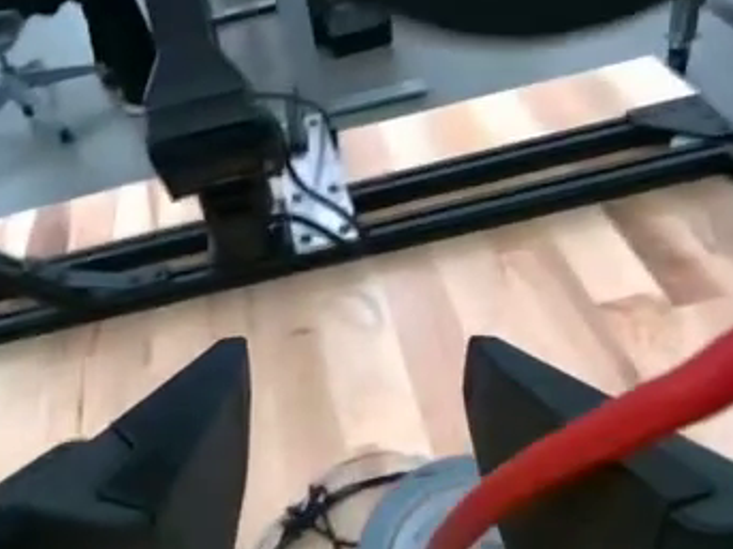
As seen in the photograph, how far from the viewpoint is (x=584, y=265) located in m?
0.50

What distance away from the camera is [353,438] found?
1.392 ft

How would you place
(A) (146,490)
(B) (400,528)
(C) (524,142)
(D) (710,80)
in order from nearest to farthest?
1. (A) (146,490)
2. (B) (400,528)
3. (C) (524,142)
4. (D) (710,80)

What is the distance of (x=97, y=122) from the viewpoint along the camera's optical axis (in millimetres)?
2436

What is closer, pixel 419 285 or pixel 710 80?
pixel 419 285

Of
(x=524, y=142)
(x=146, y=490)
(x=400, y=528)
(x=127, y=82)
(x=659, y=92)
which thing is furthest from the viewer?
(x=127, y=82)

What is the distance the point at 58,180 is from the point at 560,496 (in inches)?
93.44

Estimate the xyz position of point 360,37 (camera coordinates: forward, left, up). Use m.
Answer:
(2.522, 0.028, 0.869)

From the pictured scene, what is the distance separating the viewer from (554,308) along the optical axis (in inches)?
18.74

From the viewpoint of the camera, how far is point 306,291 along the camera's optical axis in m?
0.52

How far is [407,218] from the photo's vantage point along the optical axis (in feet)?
1.77

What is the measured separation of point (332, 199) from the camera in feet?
1.82

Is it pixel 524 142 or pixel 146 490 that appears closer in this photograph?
pixel 146 490

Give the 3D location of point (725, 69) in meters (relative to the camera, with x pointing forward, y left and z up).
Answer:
(2.089, -1.026, 0.592)

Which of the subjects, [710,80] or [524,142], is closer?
[524,142]

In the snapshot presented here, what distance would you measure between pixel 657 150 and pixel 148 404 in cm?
56.3

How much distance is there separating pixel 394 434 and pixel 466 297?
0.12 m

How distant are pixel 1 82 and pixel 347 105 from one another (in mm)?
1346

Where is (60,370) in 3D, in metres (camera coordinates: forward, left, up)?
(0.497, 0.229, -0.072)

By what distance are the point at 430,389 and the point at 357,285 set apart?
0.364 feet

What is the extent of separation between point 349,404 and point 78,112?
244.5 centimetres

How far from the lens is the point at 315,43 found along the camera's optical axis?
254.2cm

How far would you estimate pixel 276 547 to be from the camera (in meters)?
0.37
